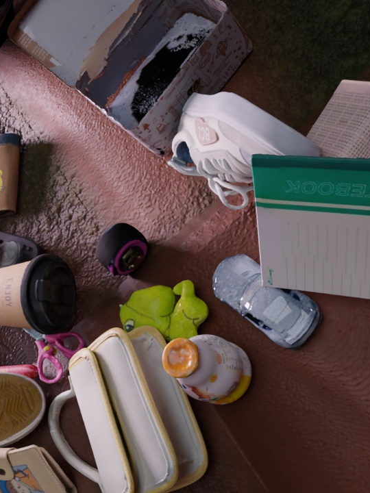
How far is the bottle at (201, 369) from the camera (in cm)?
58.9
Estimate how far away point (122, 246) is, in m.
0.69
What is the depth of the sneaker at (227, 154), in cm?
61.2
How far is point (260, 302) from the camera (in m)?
0.60
